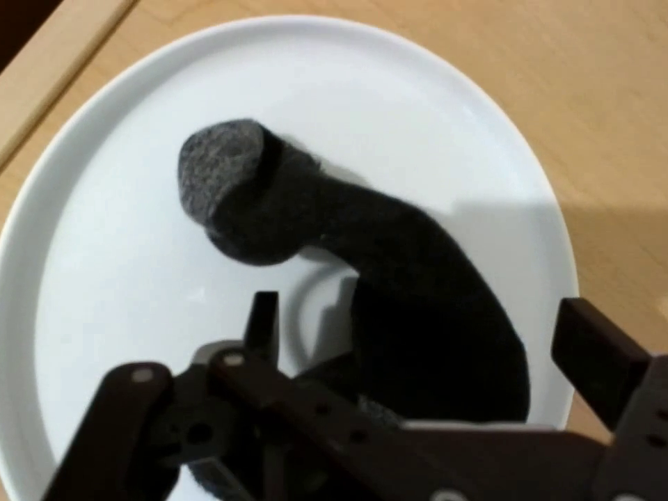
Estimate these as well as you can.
Looking at this photo, is the surface at (x=348, y=223) farther from the camera than the surface at (x=631, y=90)? Write 1 for yes and 0 for no.
0

Could you tell me how far apart the surface at (x=399, y=463) and the sock located at (x=411, y=253) really are, in centimetres?
About 9.4 centimetres.

Estimate how far the surface at (x=579, y=404) lies from the surface at (x=348, y=223) in the physical scene. Report lengths in centimetres.
About 21.6 centimetres.

